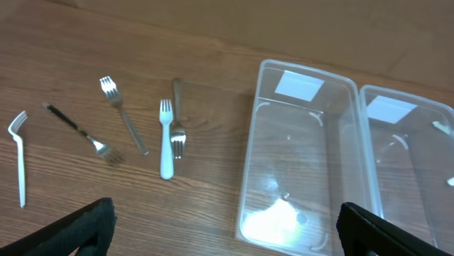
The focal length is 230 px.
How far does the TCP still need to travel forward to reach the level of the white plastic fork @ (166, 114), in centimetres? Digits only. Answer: 34.3
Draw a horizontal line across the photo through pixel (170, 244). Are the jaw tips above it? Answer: yes
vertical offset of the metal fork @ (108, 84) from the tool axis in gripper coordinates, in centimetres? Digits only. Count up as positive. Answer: -4.9
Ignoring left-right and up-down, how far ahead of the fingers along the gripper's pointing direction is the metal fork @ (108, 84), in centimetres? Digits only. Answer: 37.5
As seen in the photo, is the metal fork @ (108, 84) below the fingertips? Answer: no
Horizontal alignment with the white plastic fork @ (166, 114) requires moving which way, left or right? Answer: left
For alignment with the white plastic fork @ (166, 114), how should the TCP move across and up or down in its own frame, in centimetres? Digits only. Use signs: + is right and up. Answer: -11.9, -9.9
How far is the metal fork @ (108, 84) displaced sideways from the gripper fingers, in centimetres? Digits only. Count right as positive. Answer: -23.8
